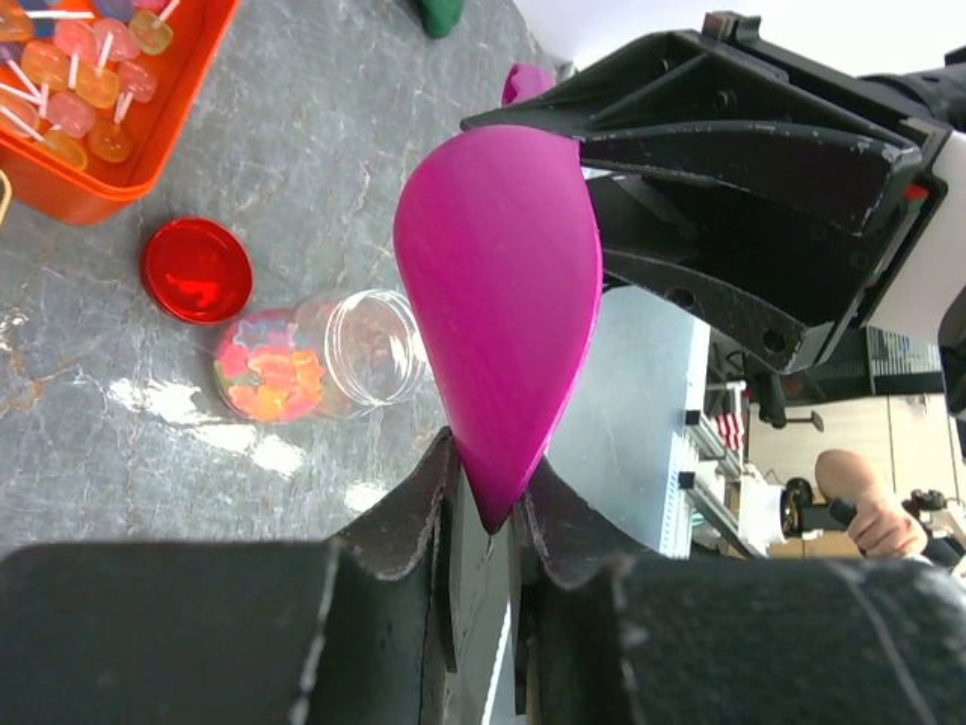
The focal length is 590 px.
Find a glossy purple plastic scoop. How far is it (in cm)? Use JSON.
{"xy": [498, 248], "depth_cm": 12.0}
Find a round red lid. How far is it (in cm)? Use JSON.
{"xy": [196, 268], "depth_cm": 35.9}
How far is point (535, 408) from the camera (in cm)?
10.9
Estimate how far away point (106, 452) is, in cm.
31.6
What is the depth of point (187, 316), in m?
0.351
